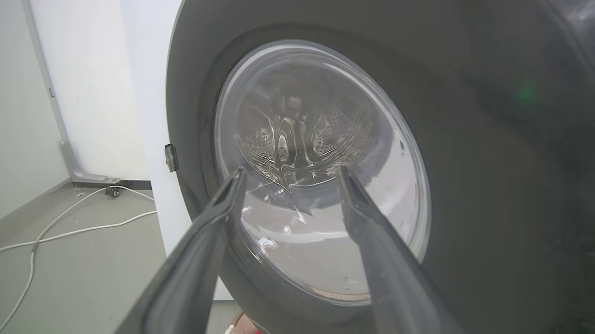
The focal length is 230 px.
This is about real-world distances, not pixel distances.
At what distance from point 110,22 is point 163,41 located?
74.8cm

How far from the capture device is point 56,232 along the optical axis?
0.82m

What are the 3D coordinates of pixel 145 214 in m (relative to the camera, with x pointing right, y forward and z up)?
(-0.638, 0.956, -0.229)

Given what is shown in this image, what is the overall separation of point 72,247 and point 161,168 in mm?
694

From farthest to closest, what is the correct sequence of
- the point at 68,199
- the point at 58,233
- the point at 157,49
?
1. the point at 68,199
2. the point at 58,233
3. the point at 157,49

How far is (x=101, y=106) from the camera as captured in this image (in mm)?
947

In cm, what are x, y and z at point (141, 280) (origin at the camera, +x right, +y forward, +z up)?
(-46.4, 66.9, -36.4)

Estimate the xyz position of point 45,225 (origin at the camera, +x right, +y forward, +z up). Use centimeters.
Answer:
(-98.5, 84.4, -25.8)

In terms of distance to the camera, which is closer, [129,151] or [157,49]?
[157,49]

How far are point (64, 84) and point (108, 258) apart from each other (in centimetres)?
74.0

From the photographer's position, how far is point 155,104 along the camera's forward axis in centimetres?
38.2

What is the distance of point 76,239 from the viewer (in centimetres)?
79.9

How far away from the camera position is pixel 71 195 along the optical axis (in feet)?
3.40

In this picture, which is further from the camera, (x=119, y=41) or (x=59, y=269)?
(x=119, y=41)

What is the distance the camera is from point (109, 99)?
935 millimetres

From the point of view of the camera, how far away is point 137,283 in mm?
661

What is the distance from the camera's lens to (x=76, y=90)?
2.991ft

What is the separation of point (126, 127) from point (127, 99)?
13.5cm

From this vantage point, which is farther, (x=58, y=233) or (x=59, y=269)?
(x=58, y=233)

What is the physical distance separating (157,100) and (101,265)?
67.8cm

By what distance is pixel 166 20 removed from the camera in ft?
1.11

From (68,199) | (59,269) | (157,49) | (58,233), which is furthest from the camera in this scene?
(68,199)

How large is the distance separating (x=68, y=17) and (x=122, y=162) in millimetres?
609
